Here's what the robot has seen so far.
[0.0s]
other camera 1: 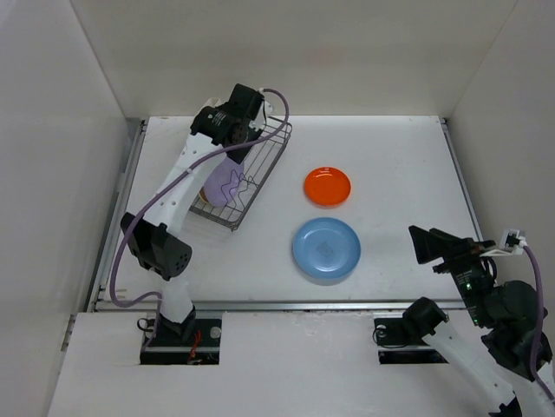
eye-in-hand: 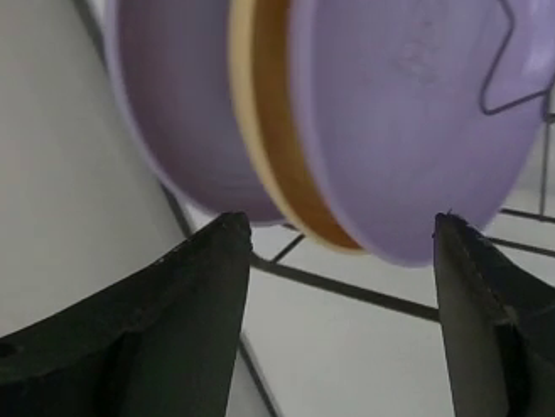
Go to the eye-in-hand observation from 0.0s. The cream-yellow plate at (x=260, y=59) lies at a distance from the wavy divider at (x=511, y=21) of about 147 mm.
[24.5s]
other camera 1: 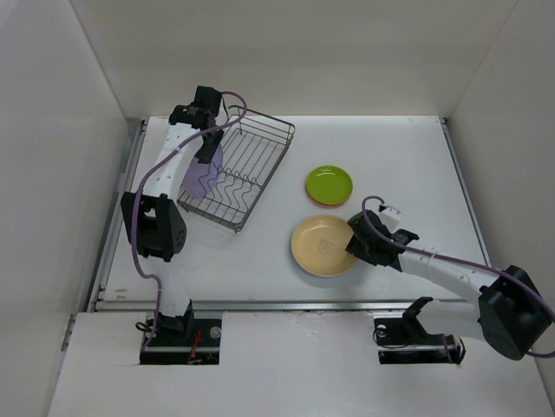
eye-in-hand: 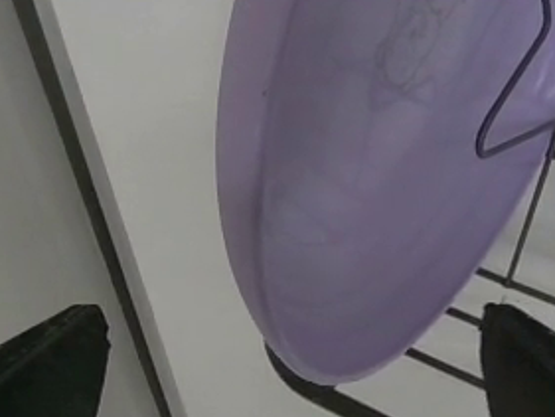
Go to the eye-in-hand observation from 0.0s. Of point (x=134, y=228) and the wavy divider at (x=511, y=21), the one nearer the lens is the wavy divider at (x=511, y=21).
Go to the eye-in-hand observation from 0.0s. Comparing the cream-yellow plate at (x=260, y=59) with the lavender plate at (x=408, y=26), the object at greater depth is the lavender plate.
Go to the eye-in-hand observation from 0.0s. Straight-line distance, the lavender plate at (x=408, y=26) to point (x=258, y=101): 82 mm.
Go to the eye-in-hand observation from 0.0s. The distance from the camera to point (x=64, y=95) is 633 mm.
